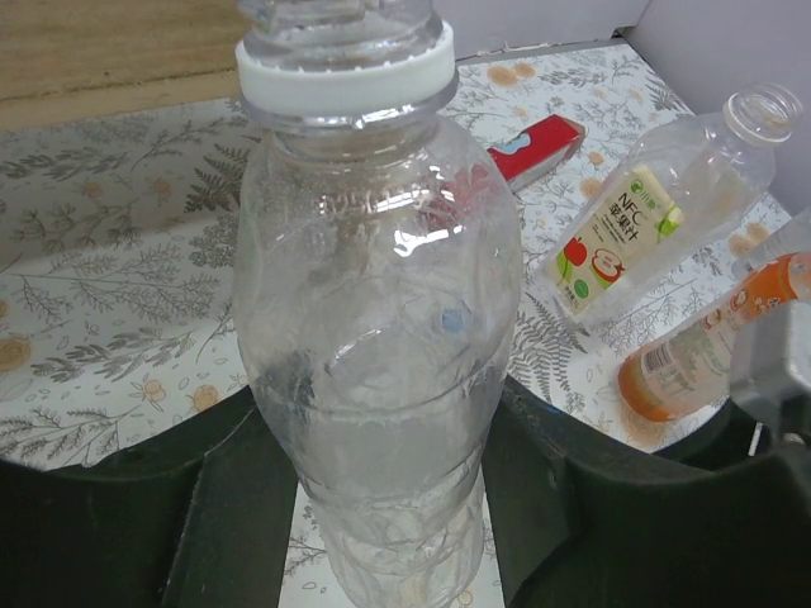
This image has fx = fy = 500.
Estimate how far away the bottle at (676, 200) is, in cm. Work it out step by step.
Actual size: about 8.1 cm
Edges: (630, 154), (715, 239)
Apparent size = sqrt((715 - 630)^2 + (239 - 154)^2) = 120 px
Depth = focal length * actual size / apparent size = 500 * 8.1 / 120 = 33.8 cm
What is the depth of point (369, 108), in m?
0.068
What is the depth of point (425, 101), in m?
0.070
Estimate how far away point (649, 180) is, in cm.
33.3
